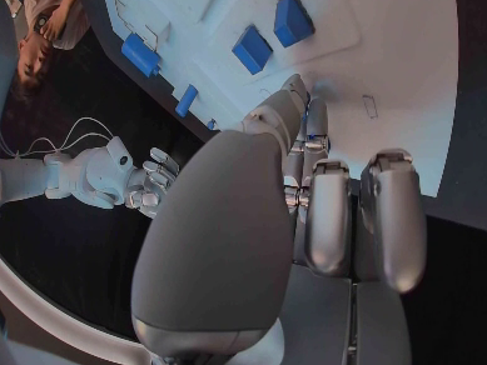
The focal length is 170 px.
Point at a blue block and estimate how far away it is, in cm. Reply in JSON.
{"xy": [252, 49], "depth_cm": 9.7}
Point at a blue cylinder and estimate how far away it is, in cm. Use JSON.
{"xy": [185, 101], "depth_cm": 21.3}
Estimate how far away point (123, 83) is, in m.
0.512
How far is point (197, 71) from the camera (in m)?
0.192
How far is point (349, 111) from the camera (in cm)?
12.1
